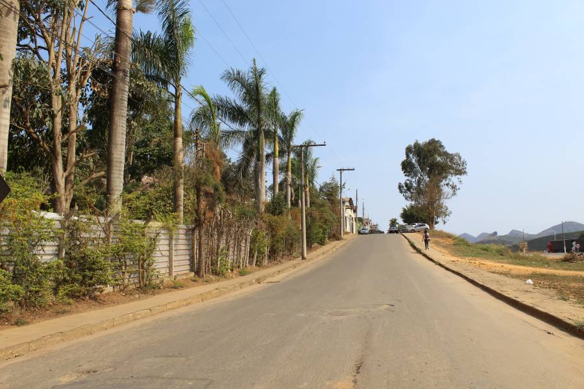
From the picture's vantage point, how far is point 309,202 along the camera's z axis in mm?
51906

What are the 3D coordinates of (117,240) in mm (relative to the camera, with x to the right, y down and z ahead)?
(-4674, 1227, 12305)

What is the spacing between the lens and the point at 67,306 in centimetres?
1043

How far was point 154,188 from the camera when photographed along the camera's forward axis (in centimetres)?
2072

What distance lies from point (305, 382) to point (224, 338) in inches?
111

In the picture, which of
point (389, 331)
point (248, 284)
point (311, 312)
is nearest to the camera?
point (389, 331)

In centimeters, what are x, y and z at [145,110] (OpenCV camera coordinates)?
(-634, -363, 1980)

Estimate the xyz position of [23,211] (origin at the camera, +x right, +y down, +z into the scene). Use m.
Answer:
(-5.37, 0.33, 9.16)

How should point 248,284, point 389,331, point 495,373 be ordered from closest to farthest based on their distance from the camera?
point 495,373
point 389,331
point 248,284

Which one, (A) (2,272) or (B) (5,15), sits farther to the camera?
(B) (5,15)

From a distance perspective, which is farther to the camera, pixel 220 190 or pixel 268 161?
pixel 268 161

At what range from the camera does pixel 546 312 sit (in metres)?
9.59

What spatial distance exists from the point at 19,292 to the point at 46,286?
634mm

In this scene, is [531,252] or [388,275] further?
[531,252]

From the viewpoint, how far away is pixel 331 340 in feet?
24.3

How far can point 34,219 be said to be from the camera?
369 inches

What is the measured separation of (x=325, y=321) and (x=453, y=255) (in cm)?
2556

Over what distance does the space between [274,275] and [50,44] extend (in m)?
13.1

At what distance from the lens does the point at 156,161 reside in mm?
27984

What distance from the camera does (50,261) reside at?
9.97 meters

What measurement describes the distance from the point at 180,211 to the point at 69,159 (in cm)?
483

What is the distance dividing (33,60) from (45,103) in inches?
78.0

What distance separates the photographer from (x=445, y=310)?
33.9ft
